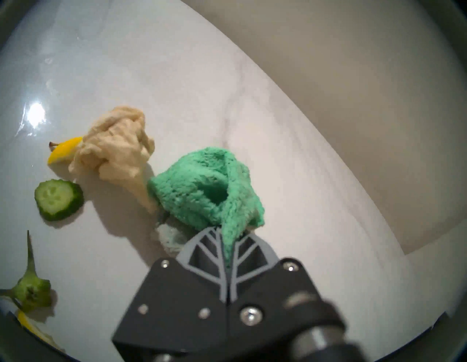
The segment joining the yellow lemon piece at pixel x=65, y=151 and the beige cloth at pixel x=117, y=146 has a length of 4.8cm.
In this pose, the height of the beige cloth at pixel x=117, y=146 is 4.7cm.
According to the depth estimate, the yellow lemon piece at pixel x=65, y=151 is 9.9cm from the camera.
